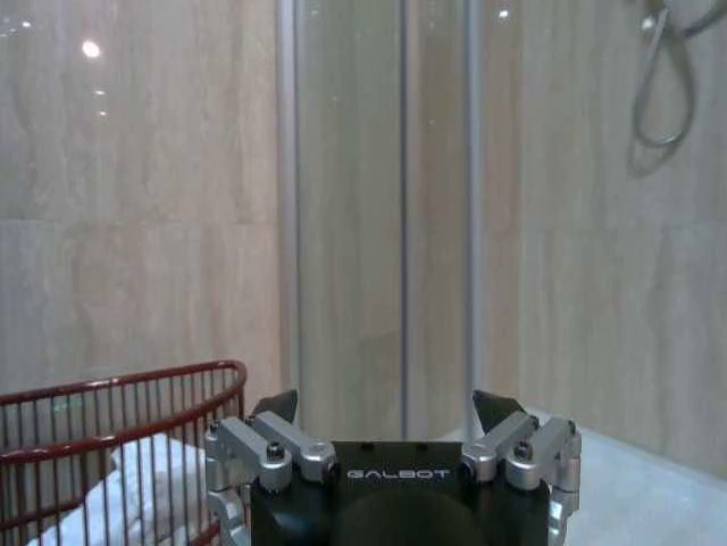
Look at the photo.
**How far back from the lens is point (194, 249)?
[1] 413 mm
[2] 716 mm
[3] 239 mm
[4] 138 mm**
[2] 716 mm

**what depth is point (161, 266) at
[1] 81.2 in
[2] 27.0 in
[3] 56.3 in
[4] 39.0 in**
[2] 27.0 in

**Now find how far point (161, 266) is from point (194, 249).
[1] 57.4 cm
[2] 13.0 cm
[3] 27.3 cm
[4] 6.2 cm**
[4] 6.2 cm

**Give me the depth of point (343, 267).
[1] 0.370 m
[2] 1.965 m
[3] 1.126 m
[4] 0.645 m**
[4] 0.645 m

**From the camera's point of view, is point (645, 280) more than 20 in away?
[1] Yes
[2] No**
[1] Yes

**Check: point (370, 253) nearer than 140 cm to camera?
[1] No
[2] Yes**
[2] Yes

